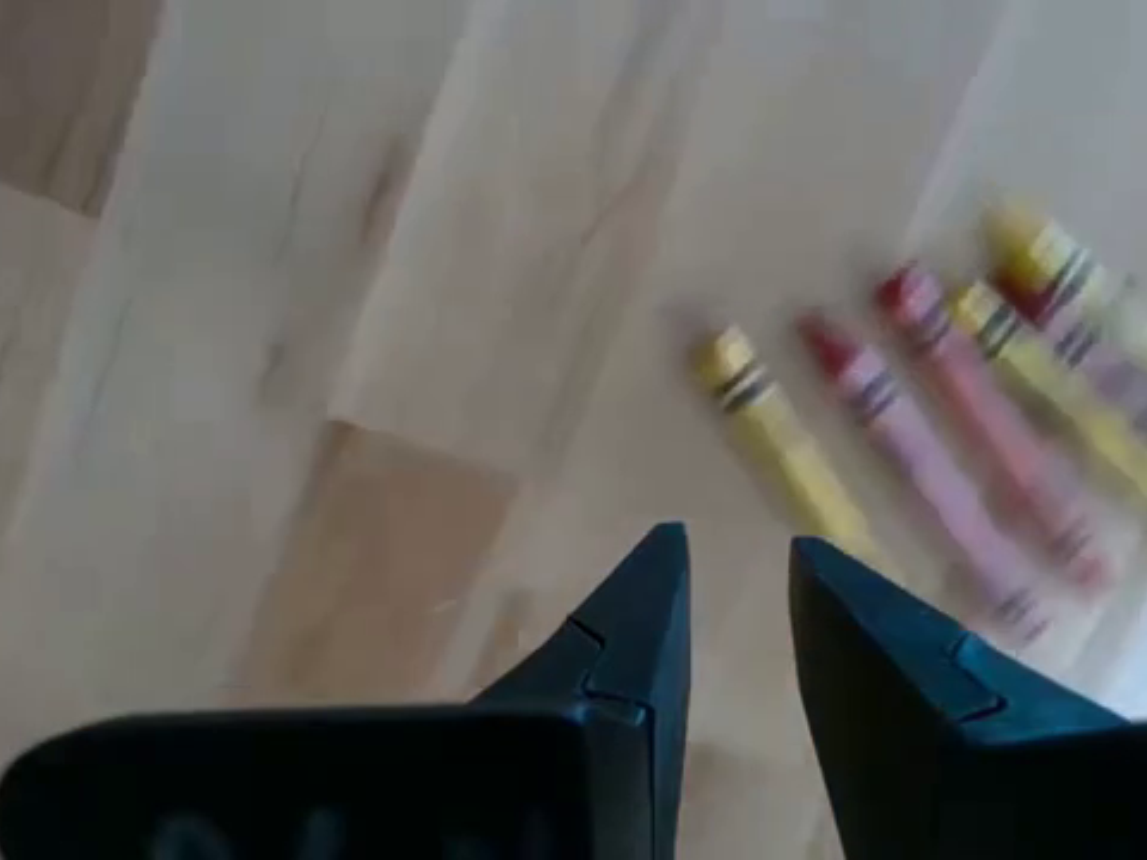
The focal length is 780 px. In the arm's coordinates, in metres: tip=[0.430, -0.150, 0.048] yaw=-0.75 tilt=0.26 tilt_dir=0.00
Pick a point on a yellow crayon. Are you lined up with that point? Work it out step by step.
Yellow crayon: pixel (775, 440)
Where the gripper would land: (689, 474)
Offset right in the image ≈ 0.018 m
Offset up in the image ≈ 0.007 m
Image right, in the arm's axes = (cos(yaw), sin(yaw)) = (cos(-0.75), sin(-0.75)) = (0.732, -0.682)
Image up, in the arm's axes = (-sin(yaw), cos(yaw)) = (0.682, 0.732)
Move = offset right · image right + offset up · image up = 0.018 · (0.732, -0.682) + 0.007 · (0.682, 0.732) = (0.018, -0.007) m
New position = tip + move = (0.430, -0.150) + (0.018, -0.007) = (0.448, -0.157) m
Length of the move = √(0.018² + (-0.007)²) = 0.019 m
Lined up (within 0.02 m)? 0.019 < 0.02, so yes
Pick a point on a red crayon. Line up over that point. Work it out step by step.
Red crayon: pixel (1040, 488)
Where the gripper would land: (689, 474)
Offset right in the image ≈ 0.077 m
Offset up in the image ≈ -0.005 m
Image right, in the arm's axes = (cos(yaw), sin(yaw)) = (cos(-0.75), sin(-0.75)) = (0.732, -0.682)
Image up, in the arm's axes = (-sin(yaw), cos(yaw)) = (0.682, 0.732)
Move = offset right · image right + offset up · image up = 0.077 · (0.732, -0.682) + (-0.005) · (0.682, 0.732) = (0.053, -0.056) m
New position = tip + move = (0.430, -0.150) + (0.053, -0.056) = (0.483, -0.206) m
Length of the move = √(0.053² + (-0.056)²) = 0.077 m
Lined up before the move (within 0.02 m)? 0.077 ≥ 0.02, so no
